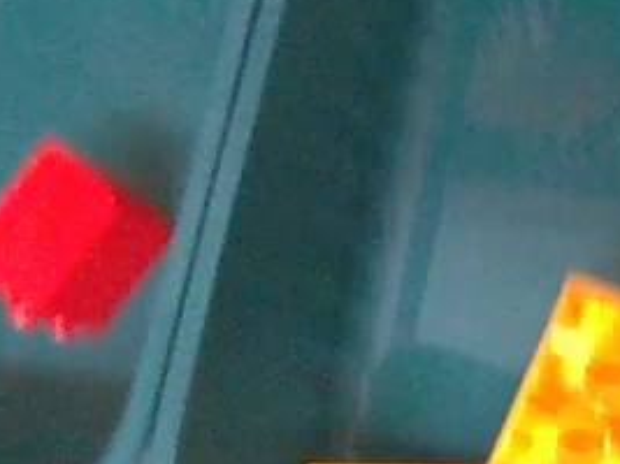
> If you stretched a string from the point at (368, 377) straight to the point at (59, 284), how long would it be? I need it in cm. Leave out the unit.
8
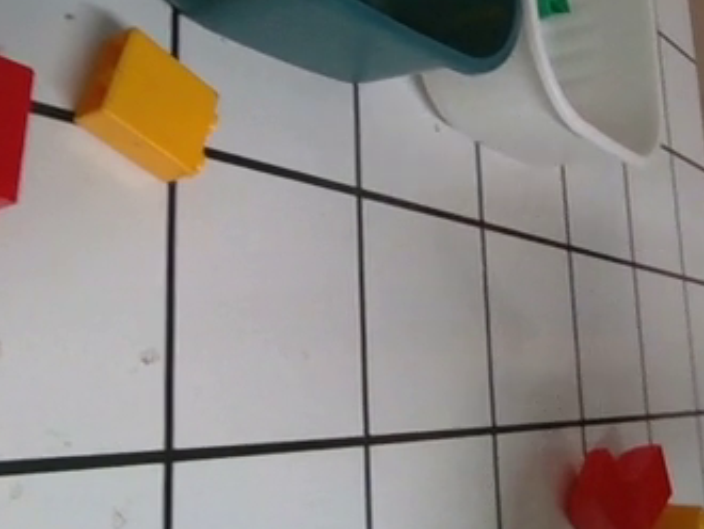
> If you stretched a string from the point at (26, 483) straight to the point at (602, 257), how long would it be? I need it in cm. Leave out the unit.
41
